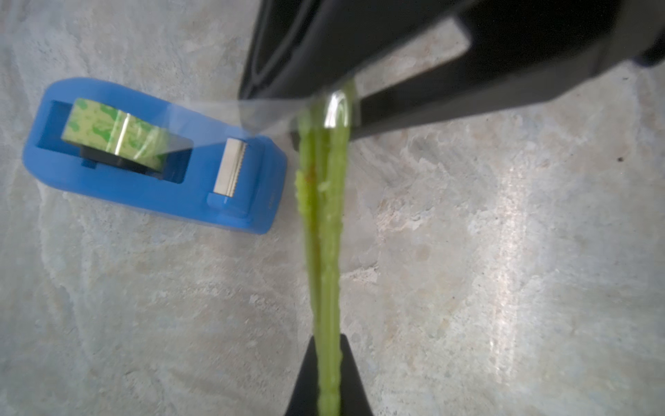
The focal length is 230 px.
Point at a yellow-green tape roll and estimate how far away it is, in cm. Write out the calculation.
Pixel: (100, 127)
Edges: (111, 153), (125, 112)
Size in the image = √((125 − 111)² + (153 − 112)²) = 43 px
Actual size ≈ 1.8 cm
Distance from the camera = focal length × actual size ÷ size in the image = 230 × 1.8 ÷ 43 = 9.6 cm
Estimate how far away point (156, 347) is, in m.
0.142
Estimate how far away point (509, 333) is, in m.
0.125
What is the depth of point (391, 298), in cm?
13.2
